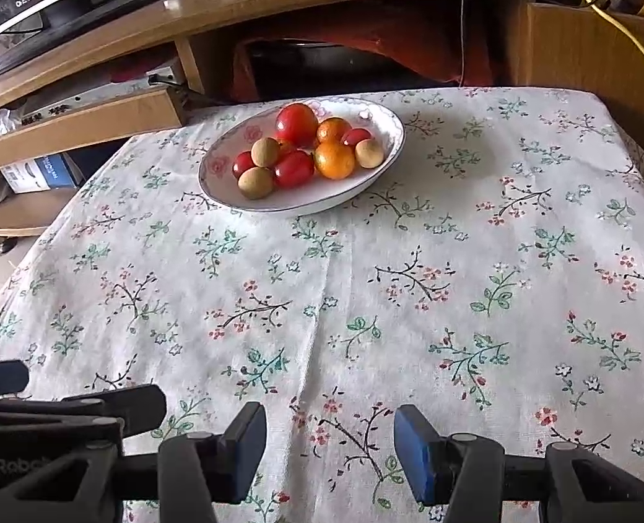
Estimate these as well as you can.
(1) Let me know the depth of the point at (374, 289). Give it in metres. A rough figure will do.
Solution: 0.31 metres
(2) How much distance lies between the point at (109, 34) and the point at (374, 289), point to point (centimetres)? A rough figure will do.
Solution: 52 centimetres
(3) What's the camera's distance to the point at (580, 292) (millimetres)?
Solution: 265 millimetres
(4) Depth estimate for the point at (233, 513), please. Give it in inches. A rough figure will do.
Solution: 9 inches
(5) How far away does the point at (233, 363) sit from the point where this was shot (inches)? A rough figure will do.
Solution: 12 inches
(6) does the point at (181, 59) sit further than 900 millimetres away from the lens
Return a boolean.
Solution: false
